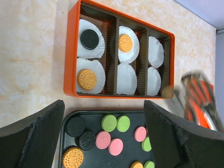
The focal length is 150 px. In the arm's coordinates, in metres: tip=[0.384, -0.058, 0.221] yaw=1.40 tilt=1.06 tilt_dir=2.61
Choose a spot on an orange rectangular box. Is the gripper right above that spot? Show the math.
Orange rectangular box: at (70, 52)
Where the gripper would land: (51, 99)
Offset right in the image ≈ 0.026 m
Offset up in the image ≈ 0.097 m
Image right, in the arm's axes = (cos(yaw), sin(yaw)) = (cos(1.40), sin(1.40)) = (0.170, 0.985)
Image up, in the arm's axes = (-sin(yaw), cos(yaw)) = (-0.985, 0.170)
Move = offset right × image right + offset up × image up = 0.026 × (0.170, 0.985) + 0.097 × (-0.985, 0.170) = (-0.091, 0.042) m
New position = tip + move = (0.384, -0.058) + (-0.091, 0.042) = (0.293, -0.016) m
Distance to move = √((-0.091)² + 0.042²) = 0.100 m
Lined up (within 0.02 m)? 0.100 ≥ 0.02, so no
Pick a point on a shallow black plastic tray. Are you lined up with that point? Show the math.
Shallow black plastic tray: at (92, 112)
Where the gripper would land: (51, 99)
Offset right in the image ≈ 0.094 m
Offset up in the image ≈ -0.032 m
Image right, in the arm's axes = (cos(yaw), sin(yaw)) = (cos(1.40), sin(1.40)) = (0.170, 0.985)
Image up, in the arm's axes = (-sin(yaw), cos(yaw)) = (-0.985, 0.170)
Move = offset right × image right + offset up × image up = 0.094 × (0.170, 0.985) + (-0.032) × (-0.985, 0.170) = (0.048, 0.087) m
New position = tip + move = (0.384, -0.058) + (0.048, 0.087) = (0.432, 0.029) m
Distance to move = √(0.048² + 0.087²) = 0.099 m
Lined up (within 0.02 m)? 0.099 ≥ 0.02, so no
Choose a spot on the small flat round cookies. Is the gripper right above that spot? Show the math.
Small flat round cookies: at (109, 122)
Where the gripper would land: (51, 99)
Offset right in the image ≈ 0.145 m
Offset up in the image ≈ -0.060 m
Image right, in the arm's axes = (cos(yaw), sin(yaw)) = (cos(1.40), sin(1.40)) = (0.170, 0.985)
Image up, in the arm's axes = (-sin(yaw), cos(yaw)) = (-0.985, 0.170)
Move = offset right × image right + offset up × image up = 0.145 × (0.170, 0.985) + (-0.060) × (-0.985, 0.170) = (0.084, 0.133) m
New position = tip + move = (0.384, -0.058) + (0.084, 0.133) = (0.468, 0.075) m
Distance to move = √(0.084² + 0.133²) = 0.157 m
Lined up (within 0.02 m)? 0.157 ≥ 0.02, so no
